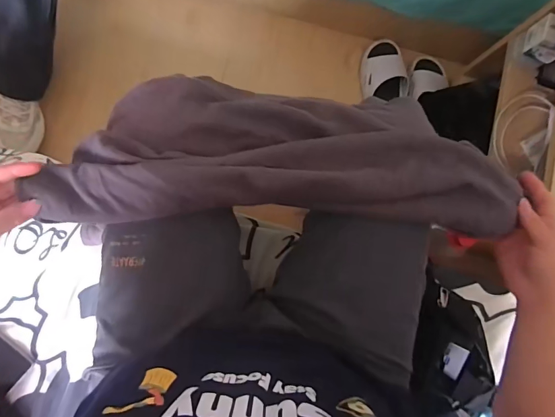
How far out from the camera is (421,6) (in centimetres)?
88.0

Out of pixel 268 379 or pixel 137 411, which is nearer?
pixel 137 411

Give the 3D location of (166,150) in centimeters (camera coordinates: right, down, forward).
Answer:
(-11.9, -6.3, 40.2)

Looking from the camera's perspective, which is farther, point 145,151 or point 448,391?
point 448,391

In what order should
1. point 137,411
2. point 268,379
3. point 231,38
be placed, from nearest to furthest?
point 137,411
point 268,379
point 231,38

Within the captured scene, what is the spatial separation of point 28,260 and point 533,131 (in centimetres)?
92.9

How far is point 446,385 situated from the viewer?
57.4cm

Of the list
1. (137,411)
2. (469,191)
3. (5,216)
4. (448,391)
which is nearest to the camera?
(137,411)

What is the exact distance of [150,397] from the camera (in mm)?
277

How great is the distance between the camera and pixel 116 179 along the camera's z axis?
37.5 centimetres

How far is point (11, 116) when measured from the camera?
2.688 feet

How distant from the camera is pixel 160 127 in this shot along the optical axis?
40.9 centimetres

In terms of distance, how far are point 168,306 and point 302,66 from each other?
79.4cm

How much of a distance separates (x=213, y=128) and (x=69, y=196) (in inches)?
6.51

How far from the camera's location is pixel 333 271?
1.469 ft

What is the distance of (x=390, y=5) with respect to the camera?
88.4cm

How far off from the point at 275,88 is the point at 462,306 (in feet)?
2.291

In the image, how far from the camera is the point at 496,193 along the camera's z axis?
1.370 feet

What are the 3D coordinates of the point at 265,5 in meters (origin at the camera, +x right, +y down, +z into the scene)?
(-0.032, -0.514, 0.952)

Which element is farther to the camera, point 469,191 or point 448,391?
point 448,391

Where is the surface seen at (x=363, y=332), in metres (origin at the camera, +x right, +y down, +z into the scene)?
(0.101, 0.146, 0.441)

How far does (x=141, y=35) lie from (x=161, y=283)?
0.809 m

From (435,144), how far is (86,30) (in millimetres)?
948
